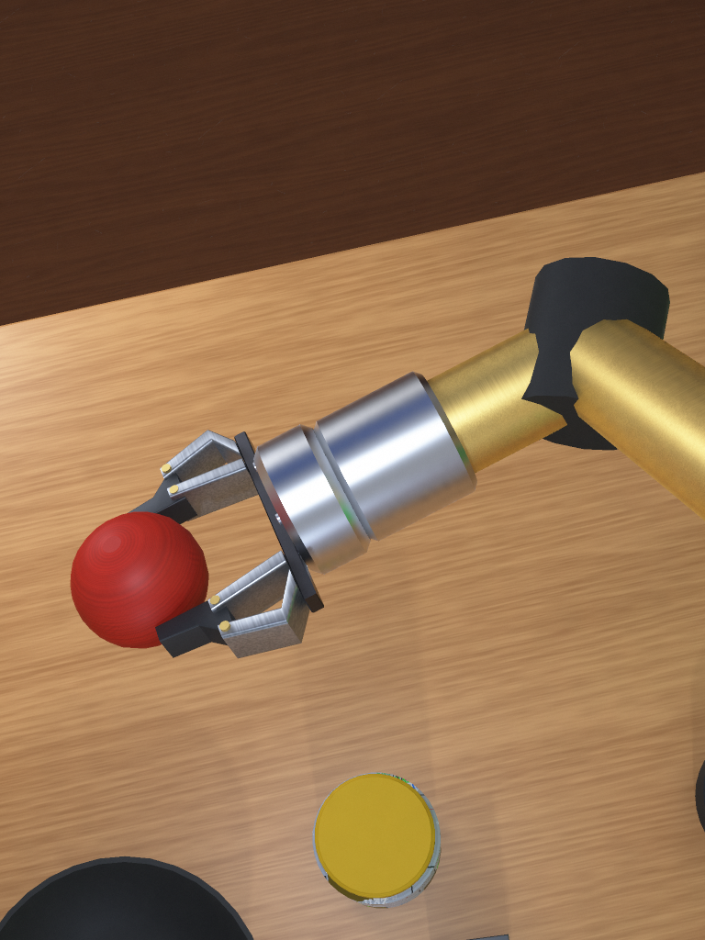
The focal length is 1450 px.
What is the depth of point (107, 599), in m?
0.617
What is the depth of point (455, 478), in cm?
62.5
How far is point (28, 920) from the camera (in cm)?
78.8
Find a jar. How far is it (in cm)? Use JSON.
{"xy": [377, 840], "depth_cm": 73.2}
